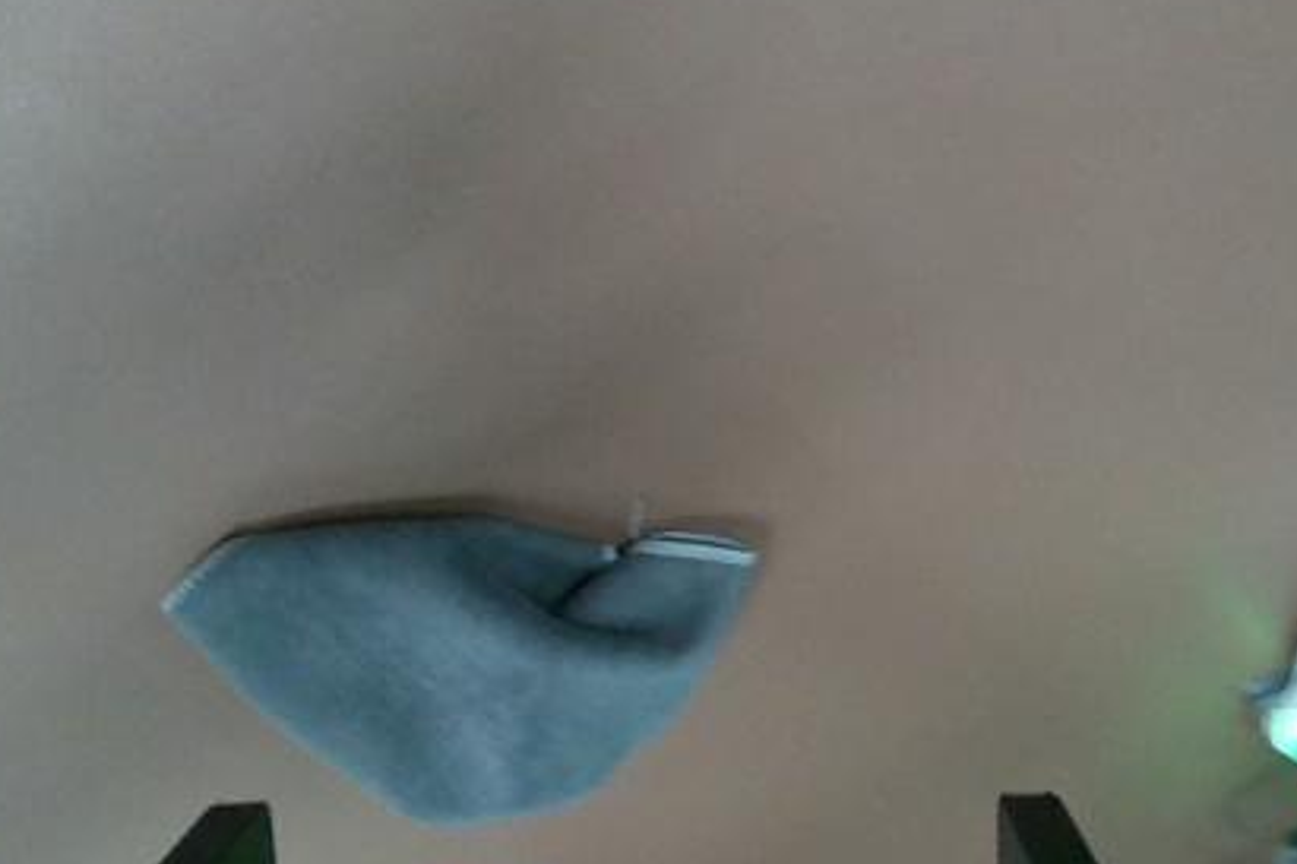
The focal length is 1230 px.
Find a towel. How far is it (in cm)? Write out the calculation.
Pixel: (463, 666)
Edge pixels: (209, 659), (705, 667)
Span in the image = sqrt((705 - 209)^2 + (667 - 659)^2) = 496 px
Actual span ≈ 19.8 cm
Depth = focal length * actual span / span in the image = 1230 * 19.8 / 496 = 49.1 cm
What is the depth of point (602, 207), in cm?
42.1
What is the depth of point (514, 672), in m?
0.471
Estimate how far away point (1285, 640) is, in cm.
58.1
